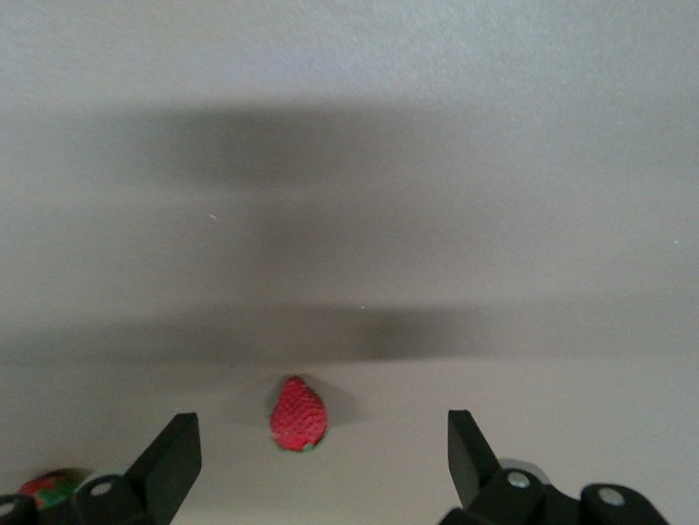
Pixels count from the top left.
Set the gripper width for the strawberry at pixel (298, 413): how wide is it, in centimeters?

3.0 cm

